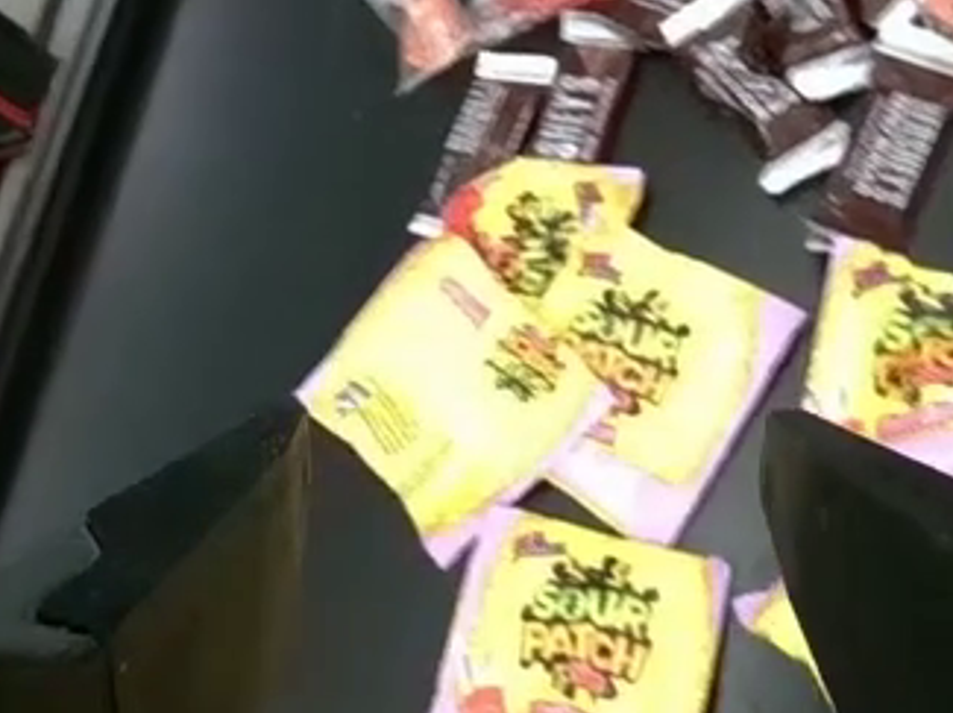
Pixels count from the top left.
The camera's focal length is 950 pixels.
### Imagine a barrier running down the right edge of the frame. Which would be nearer to it sideways, the candy seen at (414, 1) or the yellow packet seen at (681, 333)?
The yellow packet

### In a coordinate system for this image where y increases upward, would the candy seen at (414, 1) get a higher y value than the yellow packet seen at (681, 333)?
Yes

### Suppose two copies of the yellow packet seen at (681, 333) slid sideways at the same speed in opposite directions. Which way, left or right, is the one that exits the photo first going?
Right

